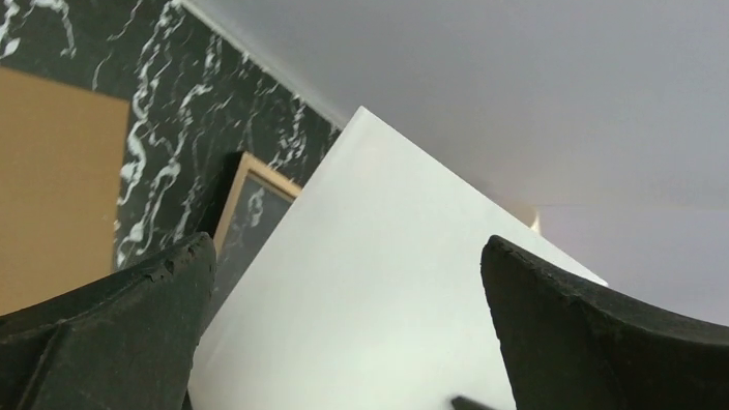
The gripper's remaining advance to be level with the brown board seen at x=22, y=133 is 7.5 in.
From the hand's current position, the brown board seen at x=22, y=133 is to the left.
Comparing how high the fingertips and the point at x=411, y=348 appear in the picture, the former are higher.
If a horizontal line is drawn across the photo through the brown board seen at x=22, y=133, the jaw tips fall below it.
